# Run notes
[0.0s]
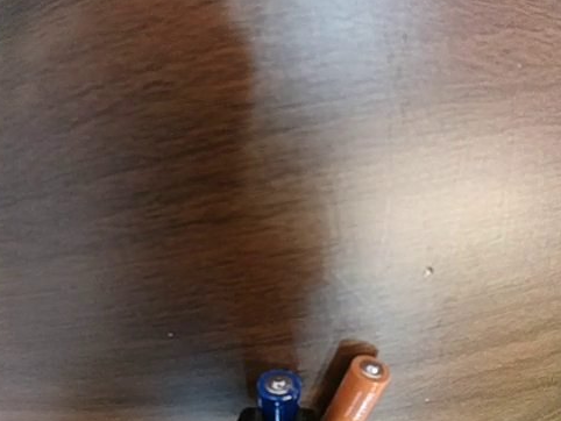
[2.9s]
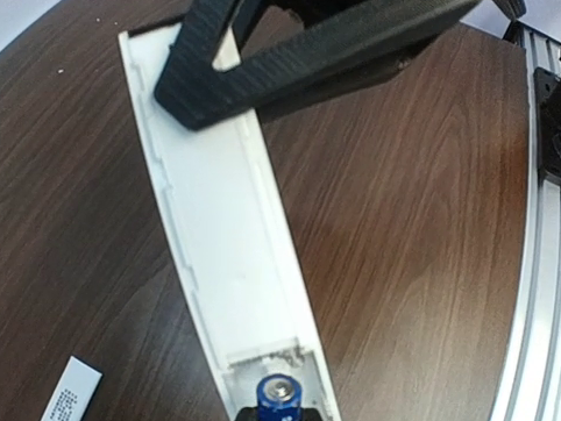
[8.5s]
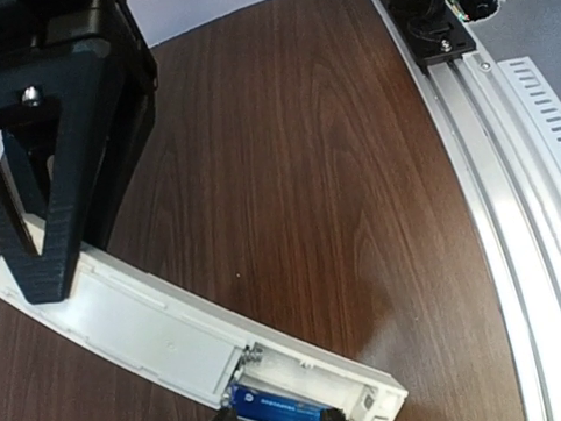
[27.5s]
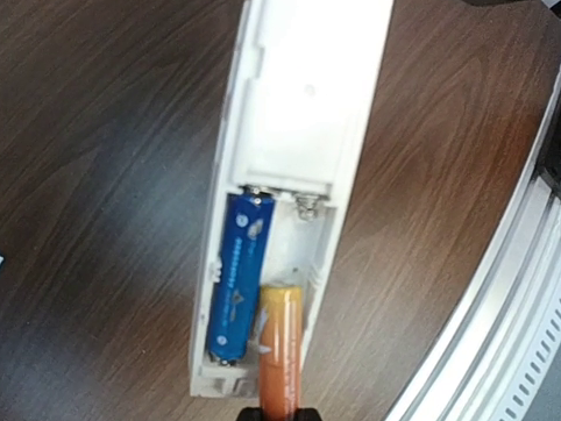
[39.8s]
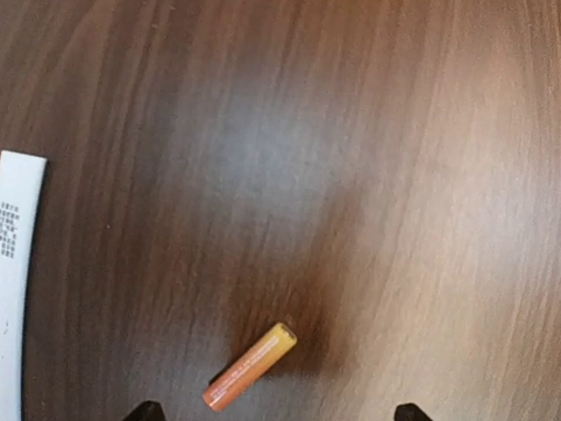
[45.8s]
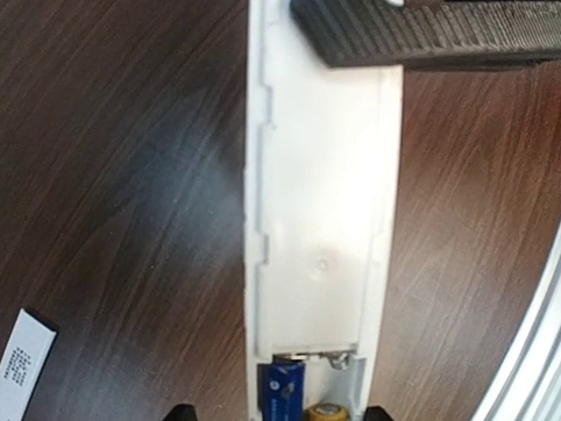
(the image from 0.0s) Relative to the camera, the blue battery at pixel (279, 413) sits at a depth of 8.4 centimetres.
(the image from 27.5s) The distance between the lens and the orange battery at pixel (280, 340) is 8.9 centimetres.
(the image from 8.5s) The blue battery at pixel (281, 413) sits 11.2 centimetres from the camera.
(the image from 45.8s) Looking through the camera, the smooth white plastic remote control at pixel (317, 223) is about 7.3 centimetres away.
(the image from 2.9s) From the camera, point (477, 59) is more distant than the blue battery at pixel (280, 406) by 36.2 centimetres.
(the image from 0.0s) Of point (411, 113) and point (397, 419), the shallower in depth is point (411, 113).
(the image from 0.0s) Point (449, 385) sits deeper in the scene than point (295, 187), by 2.8 centimetres.
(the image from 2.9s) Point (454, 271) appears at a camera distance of 29.3 centimetres.
